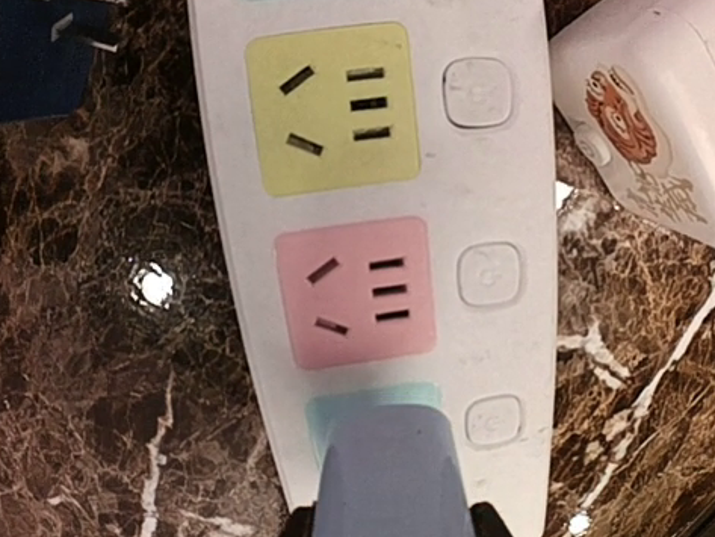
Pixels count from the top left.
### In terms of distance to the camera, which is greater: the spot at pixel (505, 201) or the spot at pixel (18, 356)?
The spot at pixel (18, 356)

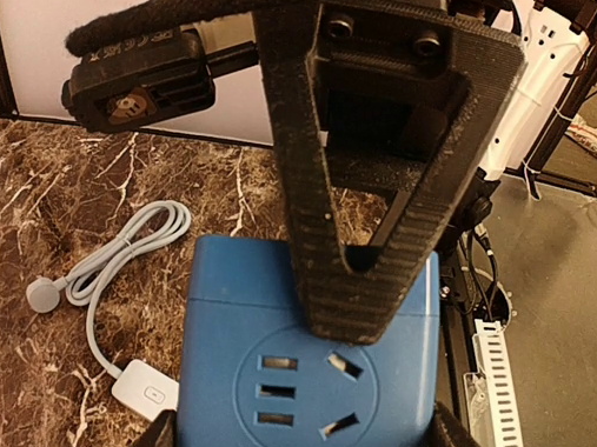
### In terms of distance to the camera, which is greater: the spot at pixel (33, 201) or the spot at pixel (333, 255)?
The spot at pixel (33, 201)

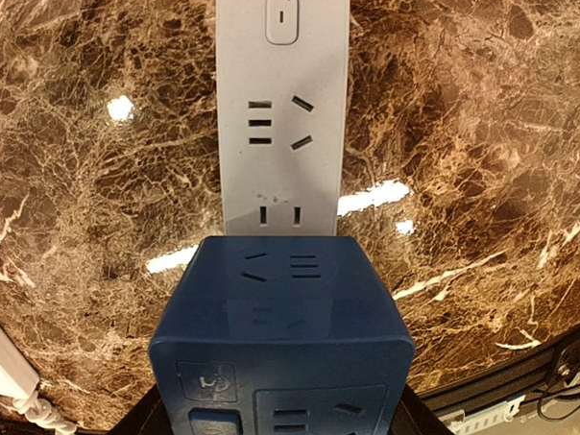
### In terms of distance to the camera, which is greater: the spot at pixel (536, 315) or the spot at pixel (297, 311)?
The spot at pixel (536, 315)

